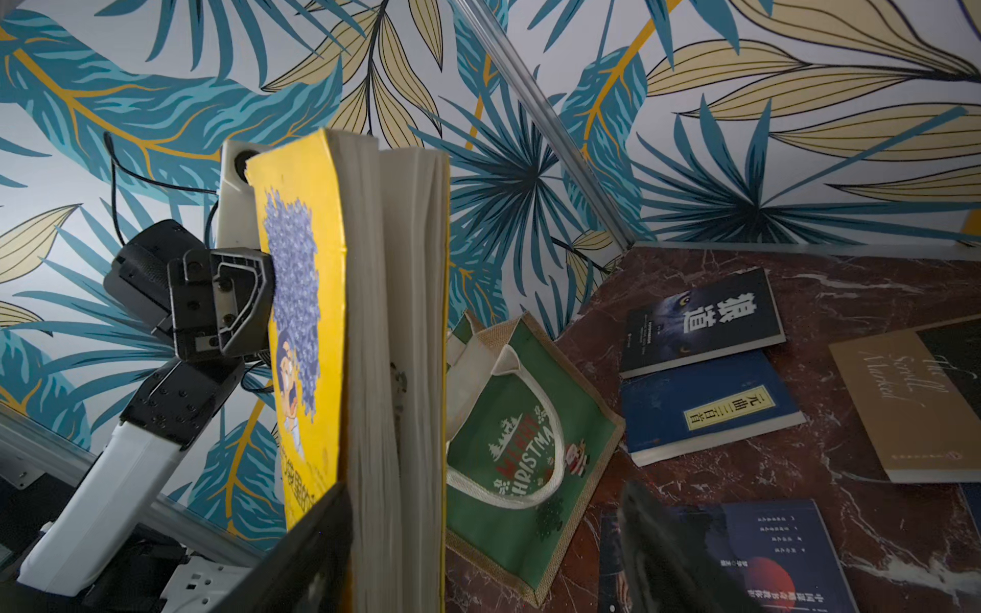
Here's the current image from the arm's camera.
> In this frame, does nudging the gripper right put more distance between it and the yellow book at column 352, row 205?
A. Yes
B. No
A. Yes
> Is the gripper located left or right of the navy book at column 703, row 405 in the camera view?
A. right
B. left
B. left
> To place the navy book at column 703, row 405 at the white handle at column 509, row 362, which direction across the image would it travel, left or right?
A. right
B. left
B. left
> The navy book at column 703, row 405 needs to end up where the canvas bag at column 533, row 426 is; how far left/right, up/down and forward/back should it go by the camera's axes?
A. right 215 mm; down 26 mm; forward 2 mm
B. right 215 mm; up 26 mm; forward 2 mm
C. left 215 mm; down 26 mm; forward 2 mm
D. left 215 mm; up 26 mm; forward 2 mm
C. left 215 mm; down 26 mm; forward 2 mm
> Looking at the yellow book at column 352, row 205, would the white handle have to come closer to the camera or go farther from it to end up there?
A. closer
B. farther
A. closer
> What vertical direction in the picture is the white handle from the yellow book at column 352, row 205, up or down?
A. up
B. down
B. down
